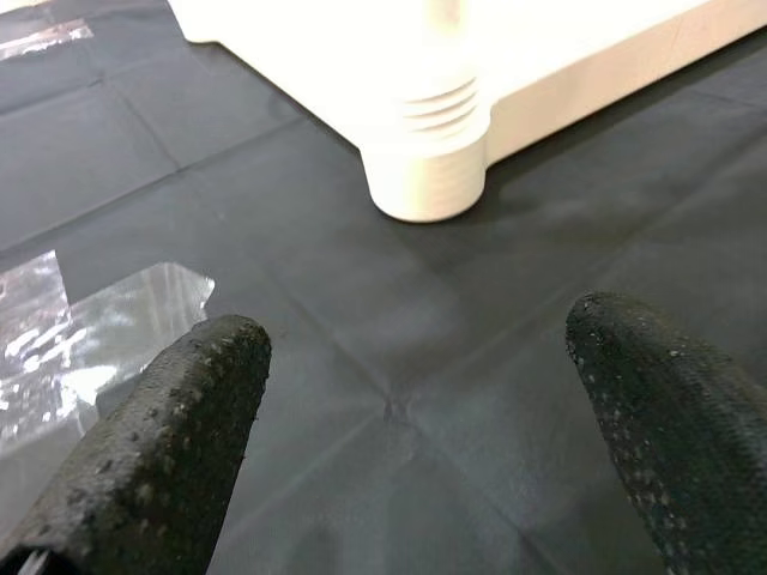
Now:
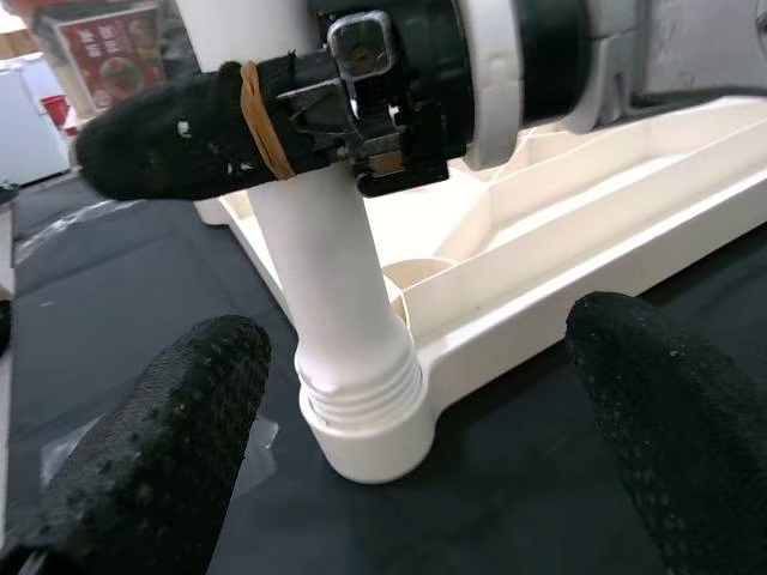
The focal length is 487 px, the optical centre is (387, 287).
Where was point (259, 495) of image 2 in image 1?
hidden
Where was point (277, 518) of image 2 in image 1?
hidden
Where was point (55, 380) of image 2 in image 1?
out of view
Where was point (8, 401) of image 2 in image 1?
out of view
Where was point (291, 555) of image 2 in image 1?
hidden
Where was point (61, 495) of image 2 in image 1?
on the gripper
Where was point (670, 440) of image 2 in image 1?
on the gripper
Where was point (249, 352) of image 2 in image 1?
on the gripper
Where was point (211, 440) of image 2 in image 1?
on the gripper
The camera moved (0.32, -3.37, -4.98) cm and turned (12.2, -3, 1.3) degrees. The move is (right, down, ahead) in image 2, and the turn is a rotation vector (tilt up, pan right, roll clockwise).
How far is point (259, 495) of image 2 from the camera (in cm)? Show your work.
In image 1: hidden, so can't triangulate
Depth ≈ 22.7 cm
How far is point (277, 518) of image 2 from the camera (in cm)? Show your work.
In image 1: hidden, so can't triangulate
Depth ≈ 21.7 cm
